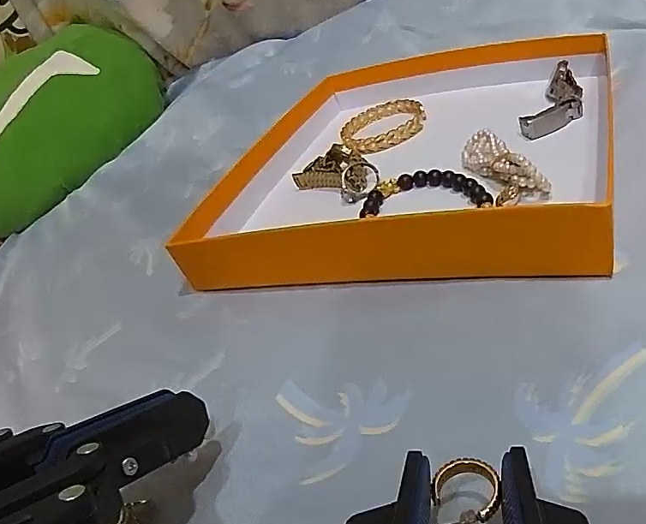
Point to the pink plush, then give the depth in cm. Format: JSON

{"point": null, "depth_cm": null}

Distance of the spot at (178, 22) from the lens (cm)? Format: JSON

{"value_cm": 64.9}

